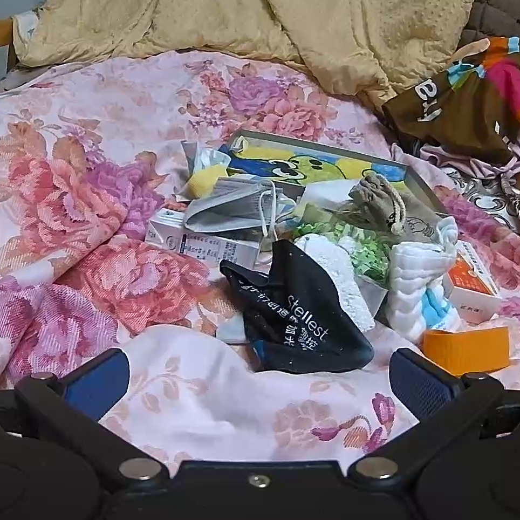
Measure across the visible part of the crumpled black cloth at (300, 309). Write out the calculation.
Real size ≈ 8.4 cm
Opposite edges: (244, 333), (338, 295)
Apparent size = √((338 - 244)² + (333 - 295)²) = 101 px
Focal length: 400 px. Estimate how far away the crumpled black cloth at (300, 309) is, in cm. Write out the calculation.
Depth = focal length × real size / apparent size = 400 × 8.4 / 101 = 33.3 cm
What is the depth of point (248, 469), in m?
0.061
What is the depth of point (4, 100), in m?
0.388
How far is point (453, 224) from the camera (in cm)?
38.5
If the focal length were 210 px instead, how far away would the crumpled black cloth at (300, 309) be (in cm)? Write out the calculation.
Depth = focal length × real size / apparent size = 210 × 8.4 / 101 = 17.5 cm
